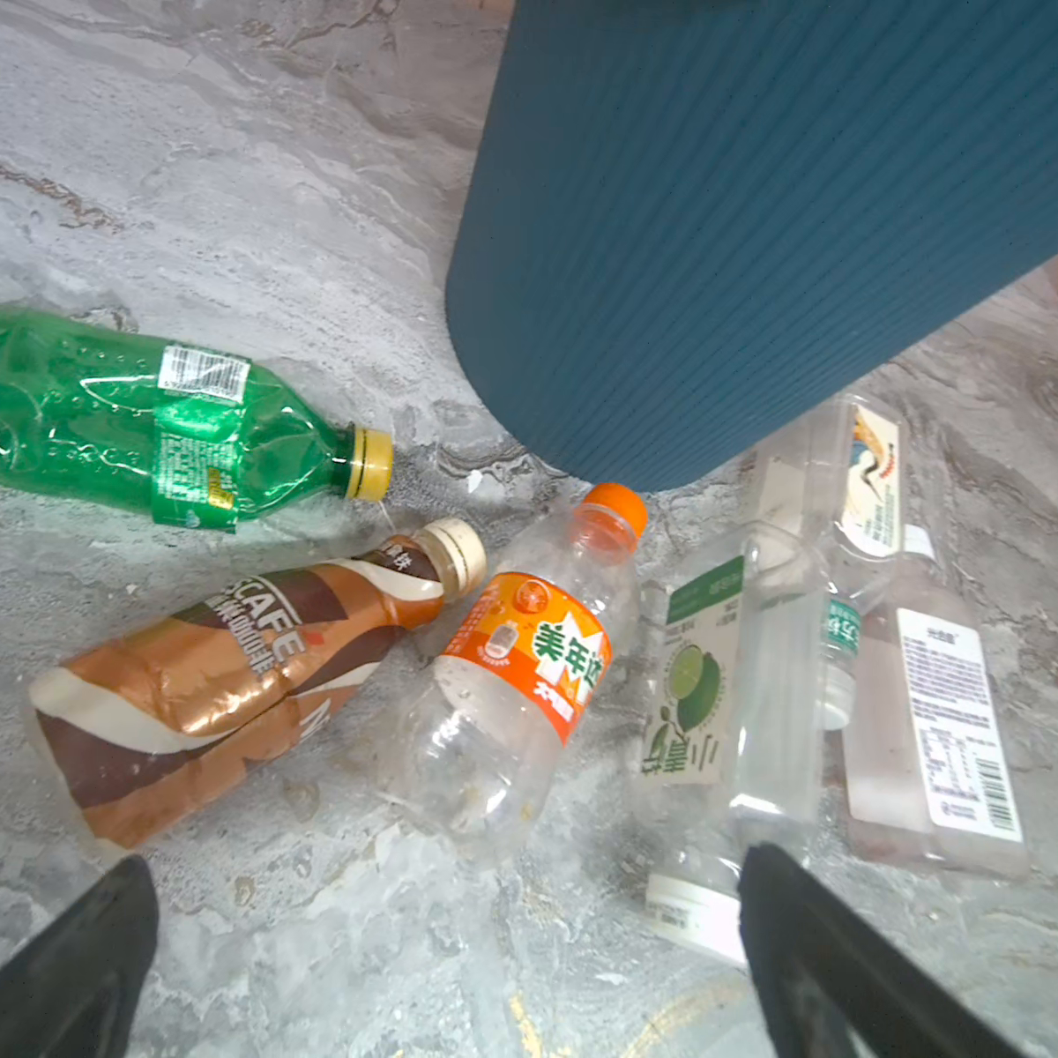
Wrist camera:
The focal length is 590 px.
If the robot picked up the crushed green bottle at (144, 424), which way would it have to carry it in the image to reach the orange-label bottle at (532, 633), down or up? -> Down
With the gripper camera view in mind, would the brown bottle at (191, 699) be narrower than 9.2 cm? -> Yep
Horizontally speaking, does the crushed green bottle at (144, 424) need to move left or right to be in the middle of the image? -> Right
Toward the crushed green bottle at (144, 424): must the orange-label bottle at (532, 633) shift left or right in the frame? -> Left
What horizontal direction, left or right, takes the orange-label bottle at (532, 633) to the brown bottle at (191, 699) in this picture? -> Left
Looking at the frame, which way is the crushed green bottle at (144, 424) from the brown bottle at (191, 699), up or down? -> Up
